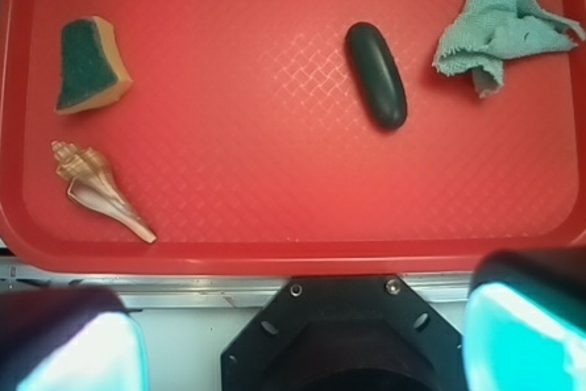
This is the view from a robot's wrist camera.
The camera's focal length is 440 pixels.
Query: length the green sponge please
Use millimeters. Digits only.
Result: 64
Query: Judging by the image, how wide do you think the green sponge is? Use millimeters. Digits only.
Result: 44
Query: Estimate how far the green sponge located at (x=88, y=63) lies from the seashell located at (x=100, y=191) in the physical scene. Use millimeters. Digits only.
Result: 88
